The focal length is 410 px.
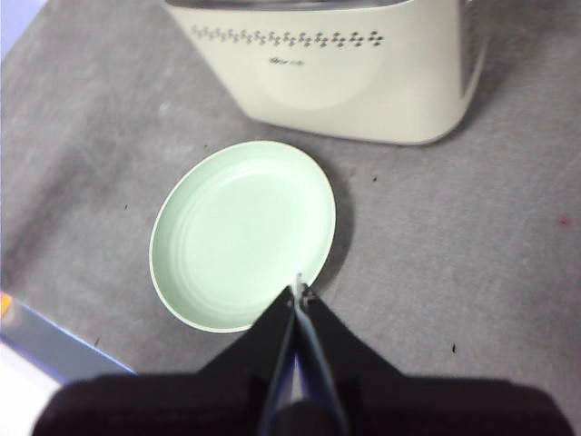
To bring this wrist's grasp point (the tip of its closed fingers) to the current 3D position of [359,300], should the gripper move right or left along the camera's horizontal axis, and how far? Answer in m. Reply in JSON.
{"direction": "right", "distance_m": 0.054}

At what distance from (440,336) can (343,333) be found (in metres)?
0.257

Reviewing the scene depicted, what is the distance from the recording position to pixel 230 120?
19.68 inches

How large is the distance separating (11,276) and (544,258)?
58.9 centimetres

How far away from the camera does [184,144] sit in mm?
510

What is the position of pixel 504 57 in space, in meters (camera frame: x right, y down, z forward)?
(0.203, -0.157, 0.405)

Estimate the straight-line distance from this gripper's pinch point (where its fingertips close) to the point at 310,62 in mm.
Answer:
236

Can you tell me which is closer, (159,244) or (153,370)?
(153,370)

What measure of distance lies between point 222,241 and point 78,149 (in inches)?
11.93

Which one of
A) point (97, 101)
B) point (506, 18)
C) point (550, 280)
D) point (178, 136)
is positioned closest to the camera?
point (550, 280)

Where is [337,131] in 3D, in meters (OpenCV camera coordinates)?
(0.039, -0.085, 0.405)

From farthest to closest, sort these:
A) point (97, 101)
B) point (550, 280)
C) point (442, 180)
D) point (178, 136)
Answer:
point (97, 101) → point (178, 136) → point (442, 180) → point (550, 280)

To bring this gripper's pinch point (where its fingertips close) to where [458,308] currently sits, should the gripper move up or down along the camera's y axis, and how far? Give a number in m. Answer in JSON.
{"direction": "down", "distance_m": 0.047}

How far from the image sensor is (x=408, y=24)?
26.0 cm

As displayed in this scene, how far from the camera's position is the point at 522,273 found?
1.055 ft

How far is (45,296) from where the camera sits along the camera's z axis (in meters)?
0.483

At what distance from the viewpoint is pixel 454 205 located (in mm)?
362

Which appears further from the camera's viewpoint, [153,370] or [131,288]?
[131,288]

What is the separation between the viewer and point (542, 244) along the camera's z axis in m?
0.325

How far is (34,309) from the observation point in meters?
0.482

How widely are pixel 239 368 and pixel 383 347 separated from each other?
278 mm

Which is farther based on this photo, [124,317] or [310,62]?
[124,317]

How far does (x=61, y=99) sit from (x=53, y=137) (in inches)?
3.00

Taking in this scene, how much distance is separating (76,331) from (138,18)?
497 mm

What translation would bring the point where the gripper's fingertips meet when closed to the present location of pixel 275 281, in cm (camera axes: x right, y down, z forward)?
(-2.1, 3.5, 25.1)

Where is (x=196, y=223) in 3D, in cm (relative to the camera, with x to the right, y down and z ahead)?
(-11.0, 0.8, 44.6)

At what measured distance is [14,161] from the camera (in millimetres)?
622
